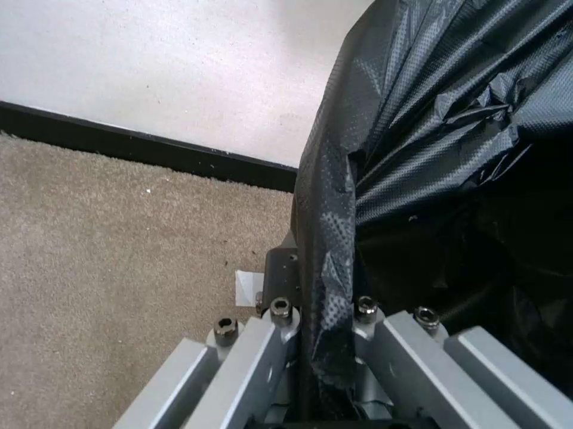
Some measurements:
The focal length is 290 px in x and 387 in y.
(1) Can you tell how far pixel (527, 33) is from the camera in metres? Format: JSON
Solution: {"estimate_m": 0.137}
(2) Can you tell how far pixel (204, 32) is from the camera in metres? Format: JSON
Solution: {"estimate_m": 0.426}
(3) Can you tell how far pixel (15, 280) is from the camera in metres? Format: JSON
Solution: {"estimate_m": 0.404}
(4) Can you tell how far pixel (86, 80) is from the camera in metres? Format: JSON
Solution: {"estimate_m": 0.451}
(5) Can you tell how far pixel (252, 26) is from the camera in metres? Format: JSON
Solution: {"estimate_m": 0.428}
